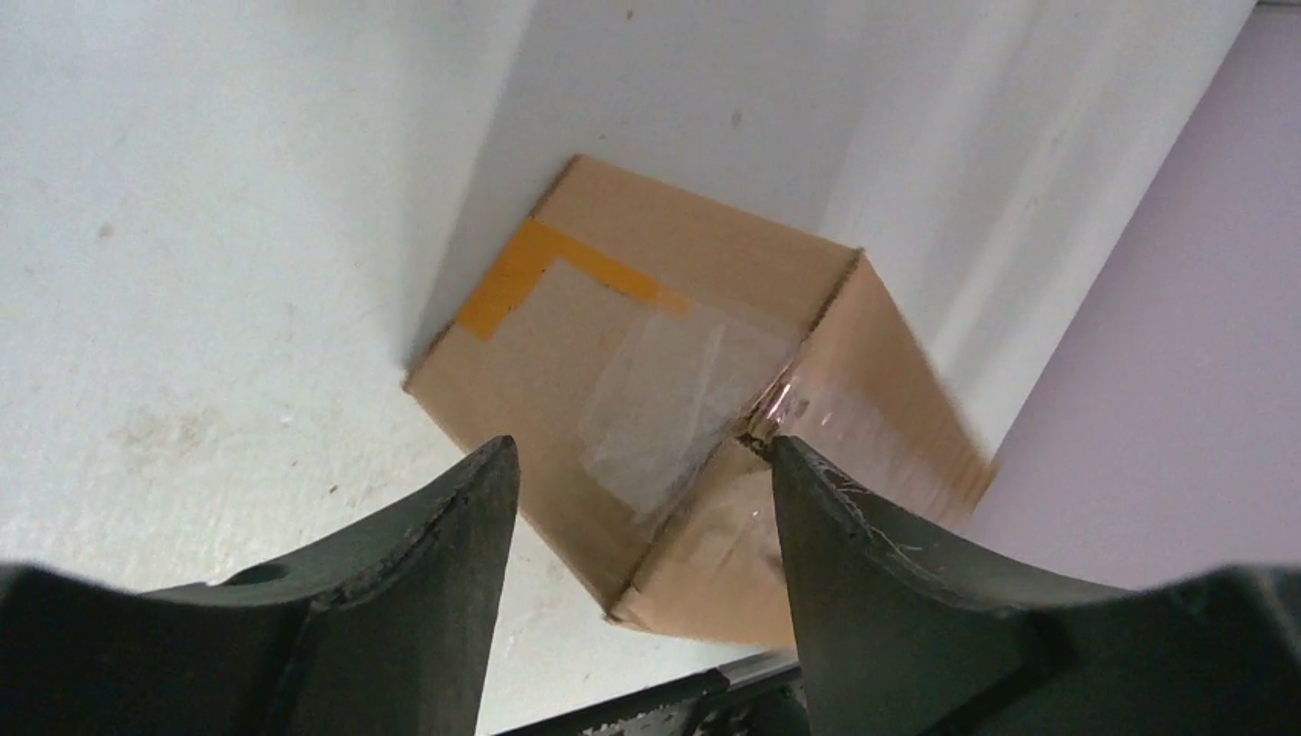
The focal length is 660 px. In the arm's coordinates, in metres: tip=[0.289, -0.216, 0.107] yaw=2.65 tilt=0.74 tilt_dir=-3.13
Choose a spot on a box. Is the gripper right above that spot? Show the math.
Box: pixel (675, 330)
Going straight down, the gripper lands at: (481, 318)
Offset right in the image ≈ 0.025 m
Offset up in the image ≈ 0.013 m
Image right, in the arm's axes = (cos(yaw), sin(yaw)) = (cos(2.65), sin(2.65)) = (-0.882, 0.472)
Image up, in the arm's axes = (-sin(yaw), cos(yaw)) = (-0.472, -0.882)
Move = offset right × image right + offset up × image up = 0.025 × (-0.882, 0.472) + 0.013 × (-0.472, -0.882) = (-0.028, 0.000) m
Goal = tip + move = (0.289, -0.216) + (-0.028, 0.000) = (0.261, -0.216) m
Distance to move = √((-0.028)² + 0.000²) = 0.028 m
Lined up (within 0.02 m)? 0.028 ≥ 0.02, so no
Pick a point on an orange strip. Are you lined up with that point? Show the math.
Orange strip: pixel (539, 244)
Going straight down, the gripper lands at: (481, 318)
Offset right in the image ≈ 0.024 m
Offset up in the image ≈ 0.017 m
Image right, in the arm's axes = (cos(yaw), sin(yaw)) = (cos(2.65), sin(2.65)) = (-0.882, 0.472)
Image up, in the arm's axes = (-sin(yaw), cos(yaw)) = (-0.472, -0.882)
Move = offset right × image right + offset up × image up = 0.024 × (-0.882, 0.472) + 0.017 × (-0.472, -0.882) = (-0.029, -0.004) m
Goal = tip + move = (0.289, -0.216) + (-0.029, -0.004) = (0.260, -0.220) m
Distance to move = √((-0.029)² + (-0.004)²) = 0.029 m
Lined up (within 0.02 m)? 0.029 ≥ 0.02, so no
